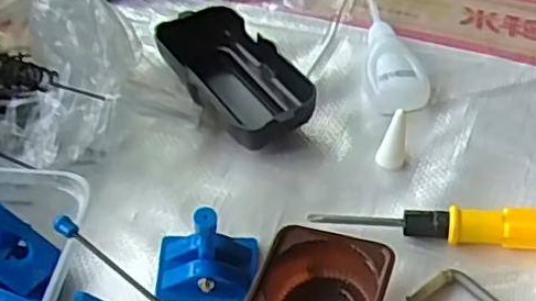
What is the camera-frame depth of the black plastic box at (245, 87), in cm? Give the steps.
Opposite edges: (179, 16), (294, 130)
True size parallel to the image plane ≈ 9.0 cm
Size in the image = sqrt((294 - 179)^2 + (130 - 16)^2) = 162 px
Focal length ≈ 720 px
Depth = focal length * true size / size in the image = 720 * 9.0 / 162 = 40.0 cm
